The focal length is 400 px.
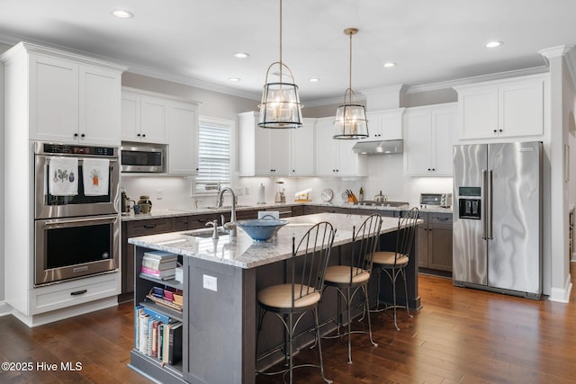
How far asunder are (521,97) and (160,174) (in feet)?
14.3

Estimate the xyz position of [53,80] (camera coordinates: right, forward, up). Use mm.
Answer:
(-2161, 3650, 1029)

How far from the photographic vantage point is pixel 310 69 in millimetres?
5102

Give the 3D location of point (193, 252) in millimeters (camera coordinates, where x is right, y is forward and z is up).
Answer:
(-571, 2383, -363)

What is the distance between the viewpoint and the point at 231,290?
225cm

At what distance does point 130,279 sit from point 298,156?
11.6 feet

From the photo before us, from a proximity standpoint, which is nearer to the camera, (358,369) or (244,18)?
(358,369)

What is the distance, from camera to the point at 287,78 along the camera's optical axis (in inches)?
211

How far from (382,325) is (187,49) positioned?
344 cm

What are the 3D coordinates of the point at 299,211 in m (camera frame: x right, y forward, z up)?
(0.19, 6.69, -0.33)

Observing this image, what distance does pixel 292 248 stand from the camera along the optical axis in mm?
2365

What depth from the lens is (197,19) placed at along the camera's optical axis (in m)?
3.50

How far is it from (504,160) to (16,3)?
4.94 metres

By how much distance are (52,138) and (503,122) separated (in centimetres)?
483

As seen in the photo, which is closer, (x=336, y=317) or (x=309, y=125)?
(x=336, y=317)

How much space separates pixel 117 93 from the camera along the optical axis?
13.5 feet

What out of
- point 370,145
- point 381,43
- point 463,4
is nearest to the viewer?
point 463,4

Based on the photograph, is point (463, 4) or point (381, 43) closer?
point (463, 4)

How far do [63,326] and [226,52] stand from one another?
3199 millimetres

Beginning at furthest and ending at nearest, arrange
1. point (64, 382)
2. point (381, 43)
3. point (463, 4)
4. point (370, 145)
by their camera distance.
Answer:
point (370, 145)
point (381, 43)
point (463, 4)
point (64, 382)

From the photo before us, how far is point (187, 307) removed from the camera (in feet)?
8.21

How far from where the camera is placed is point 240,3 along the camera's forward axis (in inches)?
125

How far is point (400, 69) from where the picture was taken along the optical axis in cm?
507
